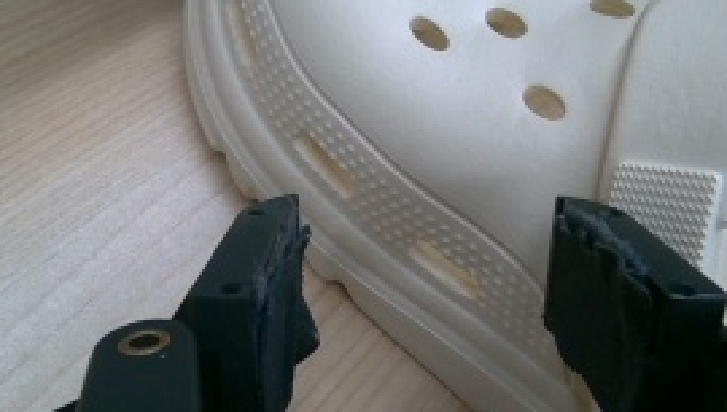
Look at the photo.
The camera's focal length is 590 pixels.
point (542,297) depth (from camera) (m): 0.100
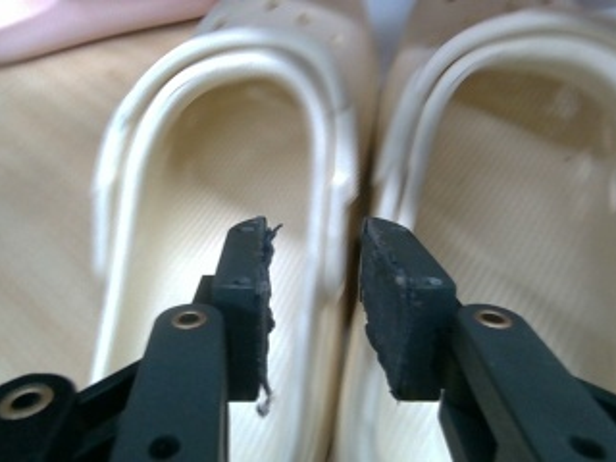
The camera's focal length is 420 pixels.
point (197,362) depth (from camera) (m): 0.060
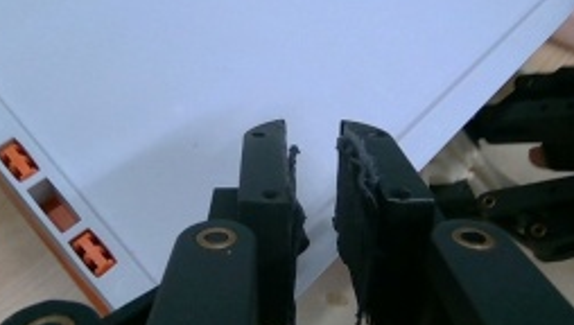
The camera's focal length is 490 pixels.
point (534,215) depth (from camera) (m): 0.193
